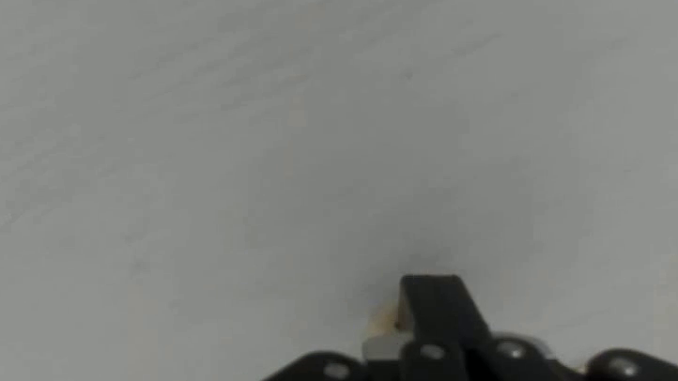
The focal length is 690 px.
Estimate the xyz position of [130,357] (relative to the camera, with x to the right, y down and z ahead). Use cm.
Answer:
(-5.5, 4.4, 17.8)

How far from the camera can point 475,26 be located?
0.522ft

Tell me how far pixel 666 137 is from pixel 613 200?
0.061 ft

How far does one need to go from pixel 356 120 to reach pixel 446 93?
0.071ft

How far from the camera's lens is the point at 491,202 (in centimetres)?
17.0

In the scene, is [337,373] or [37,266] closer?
[337,373]

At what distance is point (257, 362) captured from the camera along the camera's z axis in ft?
0.589

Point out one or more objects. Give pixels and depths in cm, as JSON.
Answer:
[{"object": "half-hidden tile", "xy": [381, 323], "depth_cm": 17.8}]

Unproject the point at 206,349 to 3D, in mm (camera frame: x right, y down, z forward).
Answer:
(-35, 42, 178)

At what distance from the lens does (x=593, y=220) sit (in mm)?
172

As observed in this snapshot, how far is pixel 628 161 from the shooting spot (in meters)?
0.169

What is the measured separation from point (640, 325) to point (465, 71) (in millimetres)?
82

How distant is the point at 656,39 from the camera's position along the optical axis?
16.2 centimetres

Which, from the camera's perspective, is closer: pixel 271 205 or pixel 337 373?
pixel 337 373

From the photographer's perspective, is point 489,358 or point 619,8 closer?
point 489,358

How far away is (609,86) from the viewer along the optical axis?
6.45 inches

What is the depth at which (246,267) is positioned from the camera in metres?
0.172

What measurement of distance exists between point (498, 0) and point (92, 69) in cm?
9.3
